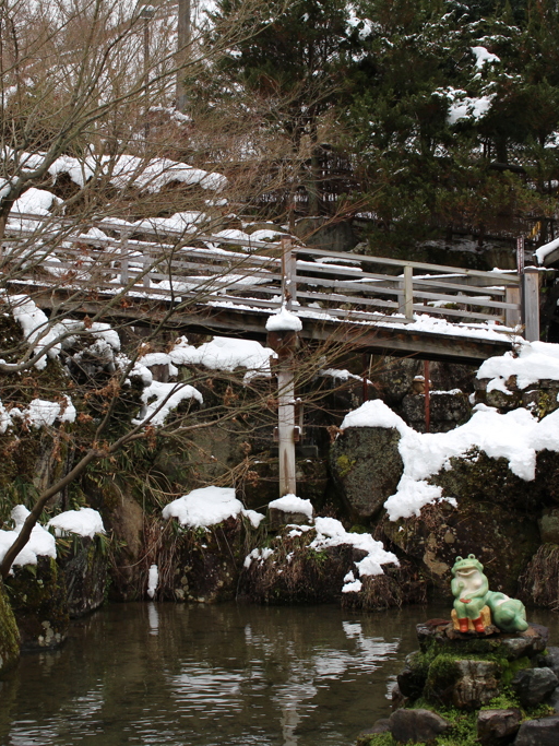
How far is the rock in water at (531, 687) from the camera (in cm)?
668.4
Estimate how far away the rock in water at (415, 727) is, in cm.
654.7
